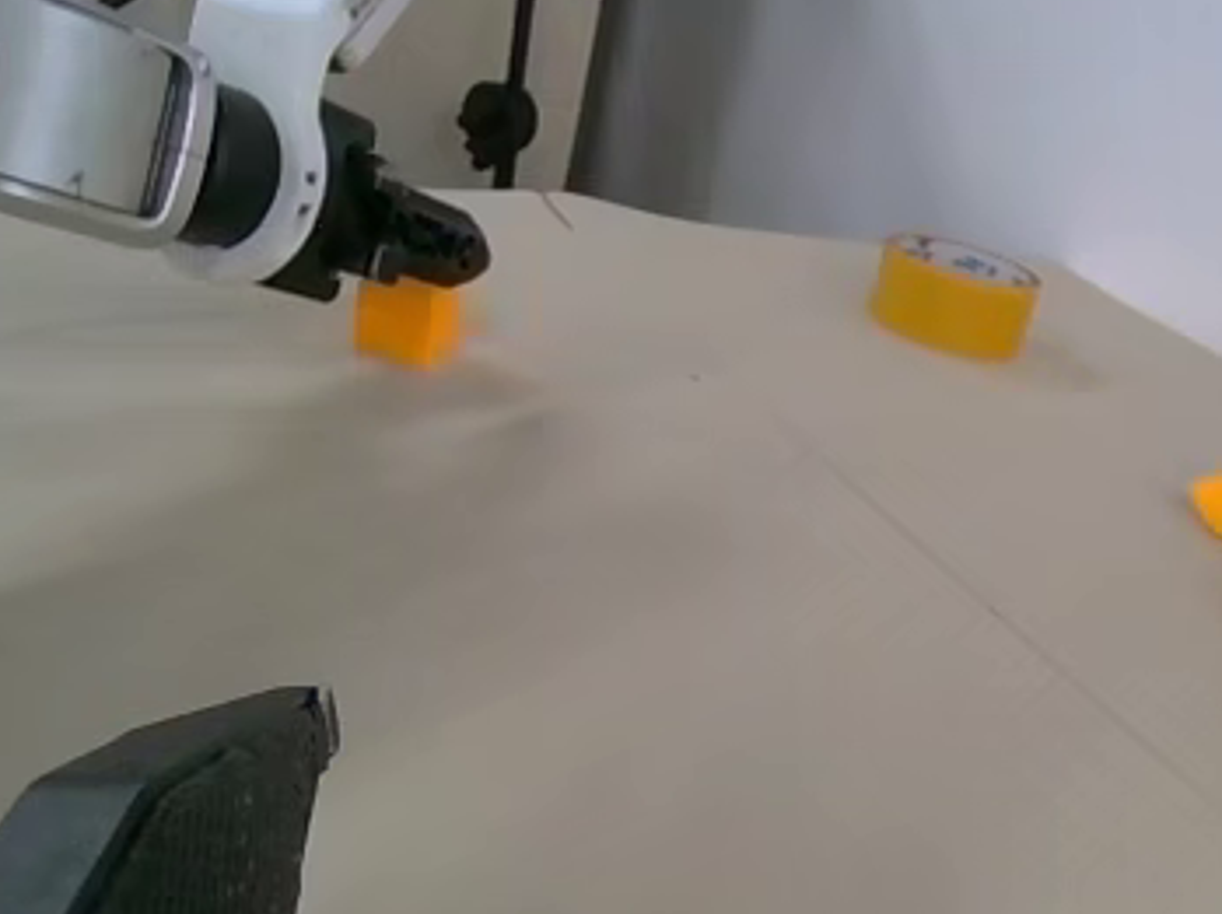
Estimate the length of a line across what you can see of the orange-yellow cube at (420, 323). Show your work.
Physical size ≈ 3.8 cm
Edges: (355, 323), (456, 323)
Size in the image = 456 - 355 = 101 px
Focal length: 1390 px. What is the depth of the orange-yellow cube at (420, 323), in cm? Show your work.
Distance from the camera = focal length × physical size / size in the image = 1390 × 3.8 / 101 = 52.3 cm
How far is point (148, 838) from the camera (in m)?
0.07
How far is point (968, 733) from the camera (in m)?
0.38
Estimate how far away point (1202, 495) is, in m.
0.58
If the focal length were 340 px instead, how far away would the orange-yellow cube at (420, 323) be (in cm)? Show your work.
Distance from the camera = focal length × physical size / size in the image = 340 × 3.8 / 101 = 12.8 cm
